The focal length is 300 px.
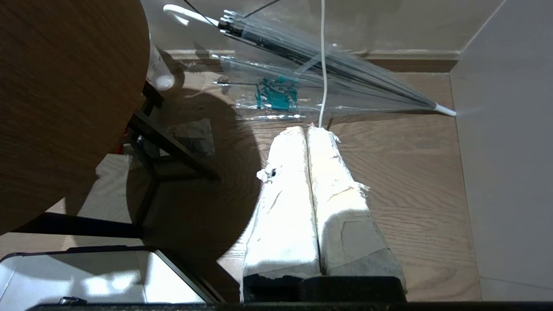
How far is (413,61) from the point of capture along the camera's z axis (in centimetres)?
75.8

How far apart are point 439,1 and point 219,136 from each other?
1.924 ft

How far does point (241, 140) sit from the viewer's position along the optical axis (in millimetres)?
784

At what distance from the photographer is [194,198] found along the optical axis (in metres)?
0.745

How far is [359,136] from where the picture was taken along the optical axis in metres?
0.759

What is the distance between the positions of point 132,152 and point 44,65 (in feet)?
2.030

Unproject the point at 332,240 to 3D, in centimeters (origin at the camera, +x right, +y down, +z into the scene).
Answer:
(1.3, 2.0, 7.0)

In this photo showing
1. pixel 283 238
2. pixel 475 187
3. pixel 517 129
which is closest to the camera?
pixel 283 238

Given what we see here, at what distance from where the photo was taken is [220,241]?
714 millimetres

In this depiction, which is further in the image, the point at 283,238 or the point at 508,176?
the point at 508,176

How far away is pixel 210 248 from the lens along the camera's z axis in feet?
2.334

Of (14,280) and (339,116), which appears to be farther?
(339,116)

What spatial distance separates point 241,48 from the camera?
66.9 centimetres

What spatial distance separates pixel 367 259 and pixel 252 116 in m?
0.730

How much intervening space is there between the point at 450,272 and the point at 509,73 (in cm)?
44.9

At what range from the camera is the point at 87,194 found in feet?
2.514

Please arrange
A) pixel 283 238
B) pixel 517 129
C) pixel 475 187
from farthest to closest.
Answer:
pixel 475 187, pixel 517 129, pixel 283 238

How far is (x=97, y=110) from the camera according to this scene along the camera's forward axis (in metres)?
0.266

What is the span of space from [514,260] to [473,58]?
442 mm

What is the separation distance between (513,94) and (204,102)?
707mm

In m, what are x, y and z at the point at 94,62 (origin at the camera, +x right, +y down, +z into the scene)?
(-0.155, -0.079, 0.248)

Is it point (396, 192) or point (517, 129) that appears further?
point (396, 192)

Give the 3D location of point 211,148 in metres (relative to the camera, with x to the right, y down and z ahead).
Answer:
(-0.175, -0.018, 0.782)
